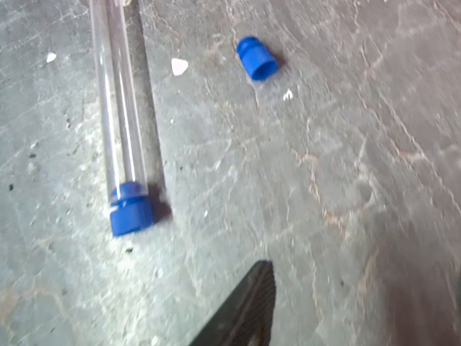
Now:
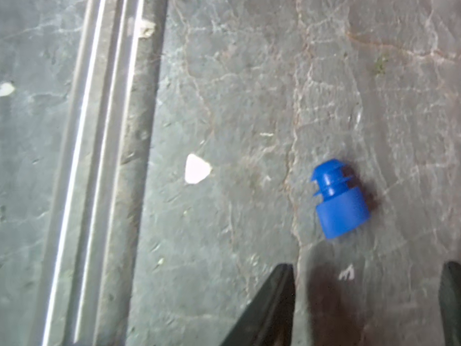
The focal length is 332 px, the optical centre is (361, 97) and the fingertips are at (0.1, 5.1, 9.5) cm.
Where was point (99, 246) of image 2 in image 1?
[132, 121]
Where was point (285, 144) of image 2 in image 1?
[229, 37]
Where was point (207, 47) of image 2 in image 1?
out of view
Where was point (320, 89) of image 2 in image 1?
[242, 1]
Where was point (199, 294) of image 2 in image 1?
[200, 132]
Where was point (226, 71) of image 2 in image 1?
[181, 9]
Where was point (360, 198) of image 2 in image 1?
[266, 51]
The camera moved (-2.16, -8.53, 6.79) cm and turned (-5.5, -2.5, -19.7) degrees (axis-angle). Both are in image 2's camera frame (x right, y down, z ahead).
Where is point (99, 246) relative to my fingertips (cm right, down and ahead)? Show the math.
Same point in image 1: (132, 121)
Lens distortion: small
Without the rotation = (132, 121) rotated by (5.5, 2.5, 19.7) degrees = (161, 15)
Shift in y = 15 - 246 = -231 px
Pixels from centre = 15 - 97 = -82 px
Depth = (focal length * move down - pixels from centre * move ahead) / shift = (332 * (-8.53) - (-82) * 6.79) / (-231) = (-2831.96 - (-556.78)) / (-231) = -2275.18 / (-231) = 9.8 cm
Right of the camera: about -7.8 cm
Down from the camera: about 4.1 cm
From the fingertips = (right, down, depth) - fingertips = (-7.8, 4.1, 9.8) - (0.1, 5.1, 9.5) = (-7.9, -1.0, 0.3) cm
Between the fingers? no
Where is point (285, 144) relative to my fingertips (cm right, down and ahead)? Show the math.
Same point in image 1: (229, 37)
Lens distortion: small
Without the rotation = (229, 37) rotated by (5.5, 2.5, 19.7) degrees = (275, -34)
Shift in y = -34 - 144 = -178 px
Pixels from centre = -34 - 97 = -131 px
Depth = (focal length * move down - pixels from centre * move ahead) / shift = (332 * (-8.53) - (-131) * 6.79) / (-178) = (-2831.96 - (-889.49)) / (-178) = -1942.47 / (-178) = 10.9 cm
Right of the camera = (x - centre x) * depth / focal length = (285 - 361) * 10.9 / 332 = -2.5 cm
Down from the camera = (y - centre y) * depth / focal length = (144 - 97) * 10.9 / 332 = 1.5 cm
From the fingertips = (right, down, depth) - fingertips = (-2.5, 1.5, 10.9) - (0.1, 5.1, 9.5) = (-2.6, -3.6, 1.4) cm
Between the fingers? no
